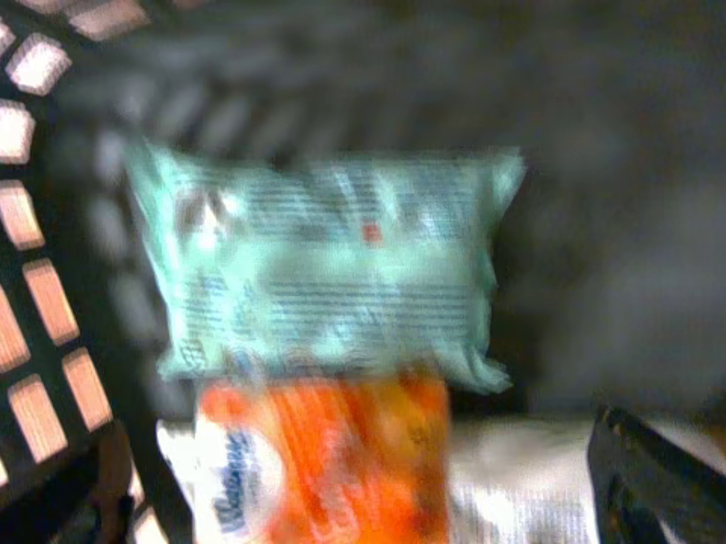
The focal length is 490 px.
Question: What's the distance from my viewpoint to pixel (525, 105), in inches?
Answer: 7in

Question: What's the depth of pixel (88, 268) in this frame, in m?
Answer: 0.19m

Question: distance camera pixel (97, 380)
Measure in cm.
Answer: 18cm

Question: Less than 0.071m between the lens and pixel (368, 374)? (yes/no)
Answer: no

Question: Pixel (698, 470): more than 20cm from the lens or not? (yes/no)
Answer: no

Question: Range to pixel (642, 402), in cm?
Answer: 19cm

